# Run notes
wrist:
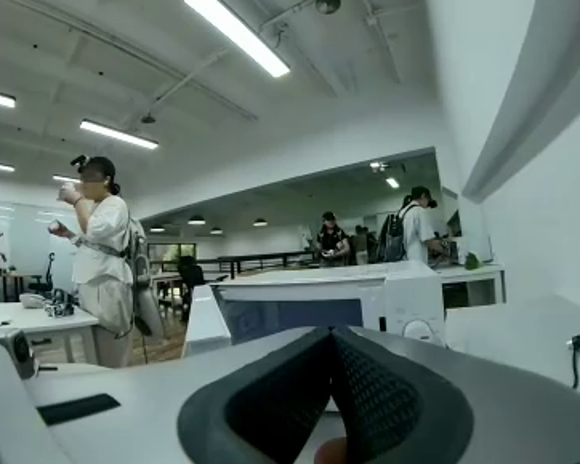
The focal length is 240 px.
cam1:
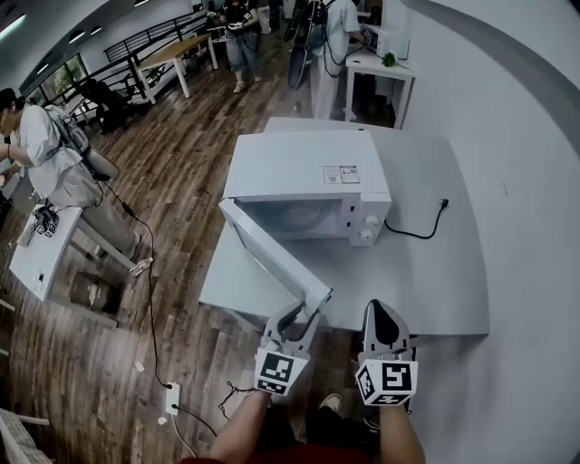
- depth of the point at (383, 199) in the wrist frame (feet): 15.2
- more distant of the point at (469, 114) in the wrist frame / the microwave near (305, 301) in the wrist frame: point at (469, 114) in the wrist frame
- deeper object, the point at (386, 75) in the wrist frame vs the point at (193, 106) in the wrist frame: point at (193, 106) in the wrist frame
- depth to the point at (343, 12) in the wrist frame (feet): 5.6
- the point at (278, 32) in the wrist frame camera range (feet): 6.4
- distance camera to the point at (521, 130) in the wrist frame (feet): 2.3
